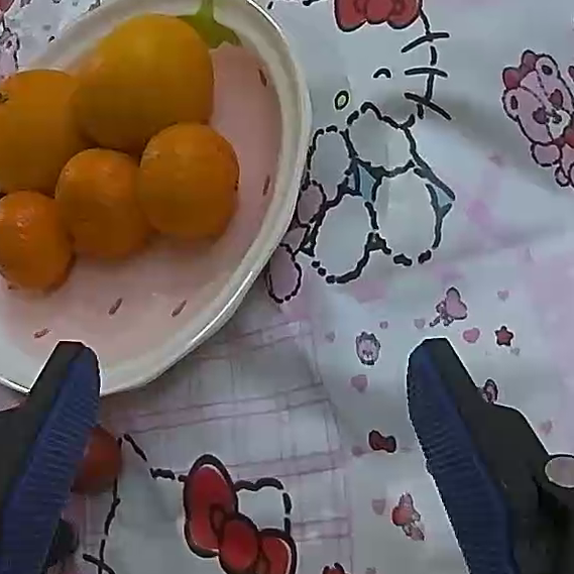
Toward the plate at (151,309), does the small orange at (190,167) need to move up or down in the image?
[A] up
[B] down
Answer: [B] down
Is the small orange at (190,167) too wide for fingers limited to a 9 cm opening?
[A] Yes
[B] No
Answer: [B] No
